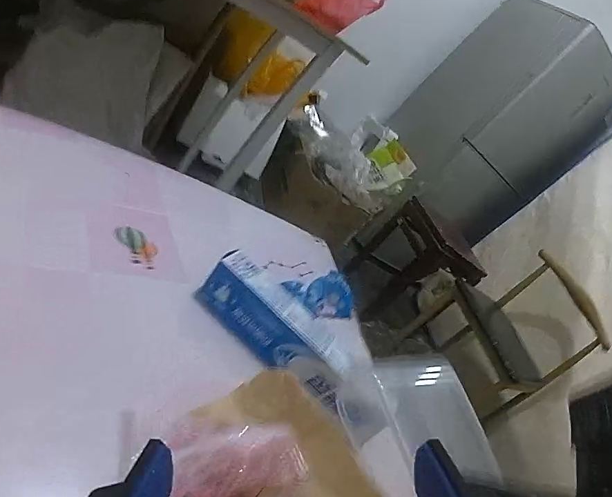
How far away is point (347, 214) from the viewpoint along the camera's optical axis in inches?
63.85

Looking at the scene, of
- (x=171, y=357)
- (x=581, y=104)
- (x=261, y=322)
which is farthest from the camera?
(x=581, y=104)

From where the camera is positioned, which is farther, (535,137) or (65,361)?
(535,137)

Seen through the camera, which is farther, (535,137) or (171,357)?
(535,137)

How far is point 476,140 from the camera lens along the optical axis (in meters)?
1.750

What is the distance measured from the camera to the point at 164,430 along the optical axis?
9.81 inches

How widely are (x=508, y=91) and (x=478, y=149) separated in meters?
0.319

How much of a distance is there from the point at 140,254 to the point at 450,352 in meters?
1.678

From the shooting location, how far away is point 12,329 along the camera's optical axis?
0.226 m

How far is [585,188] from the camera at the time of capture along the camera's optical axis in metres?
1.646

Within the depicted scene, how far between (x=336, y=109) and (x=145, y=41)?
1222mm

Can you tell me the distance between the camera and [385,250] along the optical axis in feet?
6.072

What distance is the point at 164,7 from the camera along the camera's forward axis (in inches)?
54.30

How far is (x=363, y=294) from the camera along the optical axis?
174.5 centimetres

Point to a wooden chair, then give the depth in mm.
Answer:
(530, 328), 1548 mm

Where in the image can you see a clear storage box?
(434, 404)

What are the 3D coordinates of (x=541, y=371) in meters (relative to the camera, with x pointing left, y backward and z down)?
(-0.927, -1.430, 0.432)

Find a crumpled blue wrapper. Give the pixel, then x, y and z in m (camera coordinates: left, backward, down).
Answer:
[327,294], at (-0.020, -0.413, 0.044)

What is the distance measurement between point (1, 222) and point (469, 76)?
2.102m

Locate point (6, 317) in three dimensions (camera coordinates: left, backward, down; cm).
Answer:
(19.8, -23.0, 3.5)
